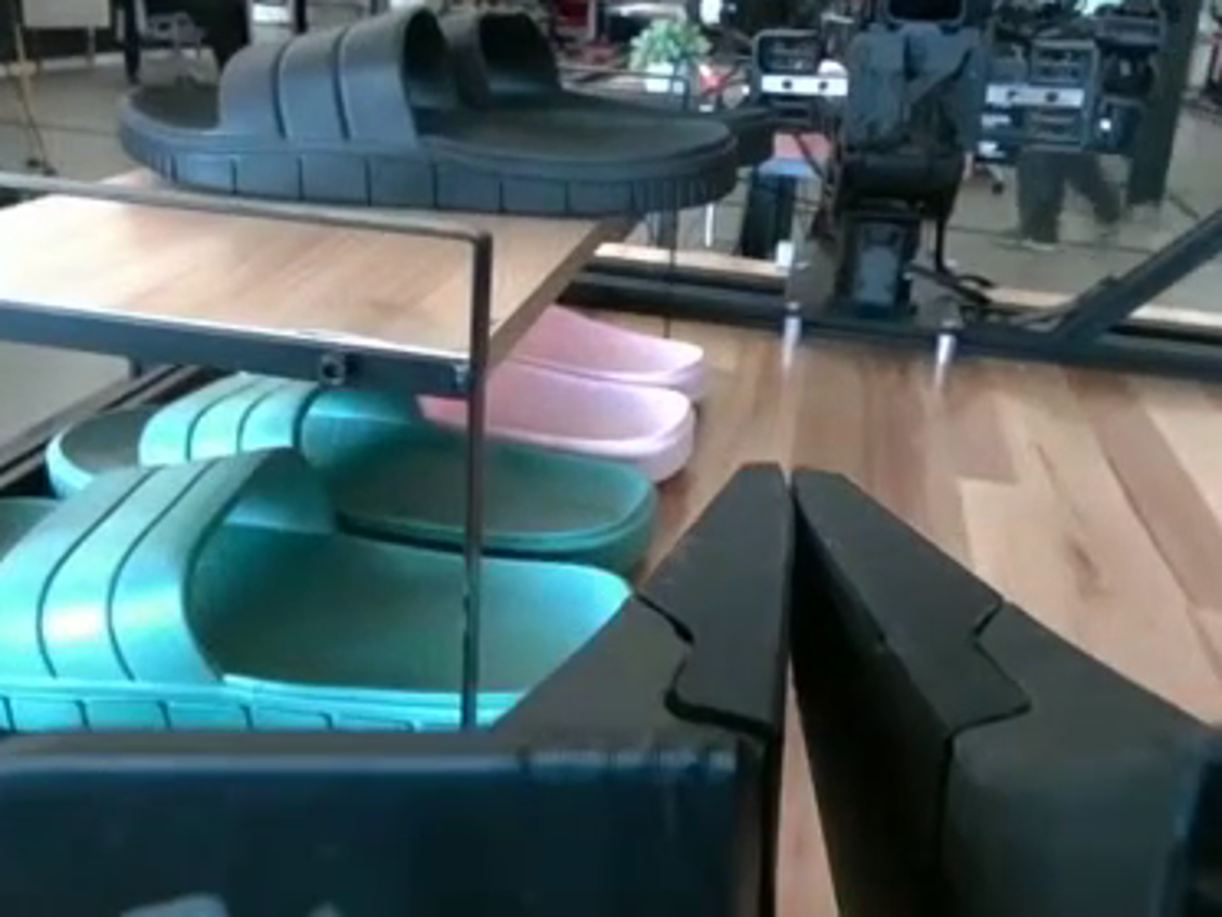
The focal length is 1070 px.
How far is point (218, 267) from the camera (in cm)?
31.7
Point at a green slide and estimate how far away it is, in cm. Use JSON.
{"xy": [162, 603], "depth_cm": 31.6}
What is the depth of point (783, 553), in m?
0.08
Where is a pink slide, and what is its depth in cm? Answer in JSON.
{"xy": [573, 343], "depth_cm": 61.9}
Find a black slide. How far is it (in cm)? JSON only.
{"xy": [330, 123], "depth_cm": 39.6}
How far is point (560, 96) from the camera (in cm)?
54.4
